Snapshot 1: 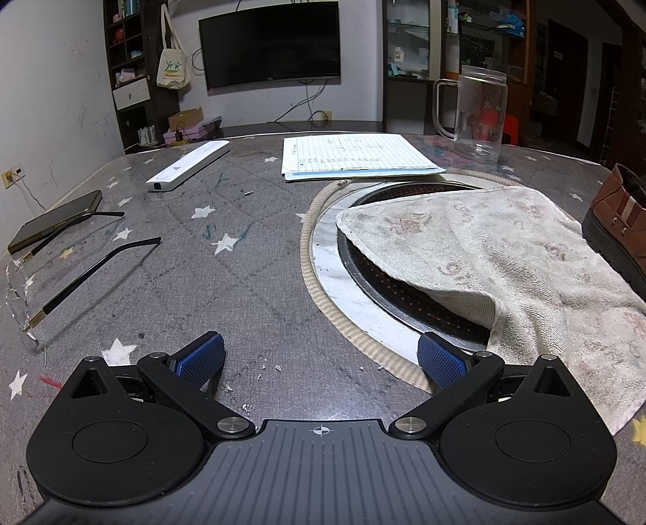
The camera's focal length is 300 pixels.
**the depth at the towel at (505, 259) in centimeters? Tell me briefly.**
Somewhere near 19.1 centimeters.

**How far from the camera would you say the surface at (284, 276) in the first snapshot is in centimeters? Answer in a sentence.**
That's 19.6 centimeters.

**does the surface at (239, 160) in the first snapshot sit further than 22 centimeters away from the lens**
Yep

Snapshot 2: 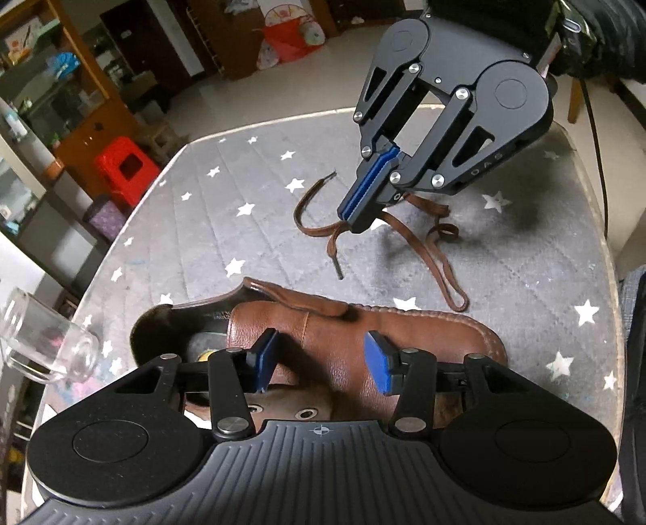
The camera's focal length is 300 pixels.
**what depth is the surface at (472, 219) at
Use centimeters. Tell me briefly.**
Around 25.2 centimeters.

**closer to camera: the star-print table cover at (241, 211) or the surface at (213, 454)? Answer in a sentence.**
The surface at (213, 454) is closer to the camera.

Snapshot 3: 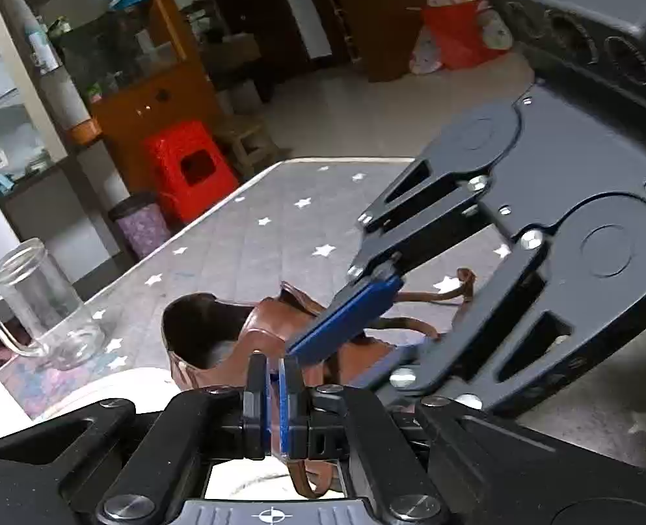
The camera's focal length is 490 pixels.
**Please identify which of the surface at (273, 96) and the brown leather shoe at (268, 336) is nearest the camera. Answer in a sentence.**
That's the brown leather shoe at (268, 336).

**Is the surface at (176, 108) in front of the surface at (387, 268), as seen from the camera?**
Nope

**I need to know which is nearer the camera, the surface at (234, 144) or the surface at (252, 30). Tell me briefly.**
The surface at (234, 144), by the look of it.

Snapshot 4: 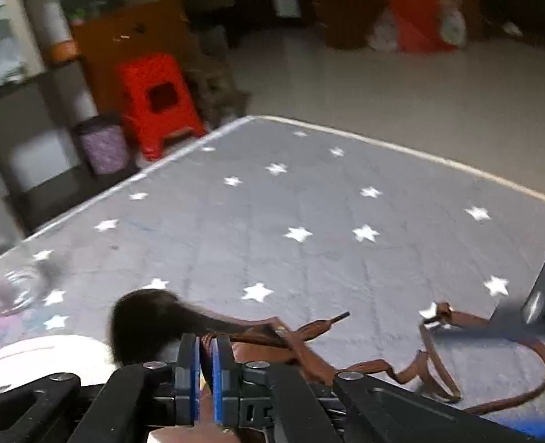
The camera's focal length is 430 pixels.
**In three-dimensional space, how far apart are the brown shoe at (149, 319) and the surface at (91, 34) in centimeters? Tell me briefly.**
230.9 centimeters

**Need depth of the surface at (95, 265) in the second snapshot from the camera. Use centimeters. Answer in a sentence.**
That's 167.3 centimeters.

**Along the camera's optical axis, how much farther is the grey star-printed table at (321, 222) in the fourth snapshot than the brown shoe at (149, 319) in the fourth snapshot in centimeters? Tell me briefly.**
Around 18.1 centimeters deeper.

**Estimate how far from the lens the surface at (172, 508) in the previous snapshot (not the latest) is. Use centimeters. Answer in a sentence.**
It's 6.0 centimeters away.

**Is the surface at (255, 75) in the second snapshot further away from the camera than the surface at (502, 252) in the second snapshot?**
Yep

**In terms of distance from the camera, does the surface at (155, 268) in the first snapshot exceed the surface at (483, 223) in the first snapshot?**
Nope

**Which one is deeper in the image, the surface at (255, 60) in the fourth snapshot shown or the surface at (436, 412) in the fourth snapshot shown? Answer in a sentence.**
The surface at (255, 60) in the fourth snapshot shown is deeper.

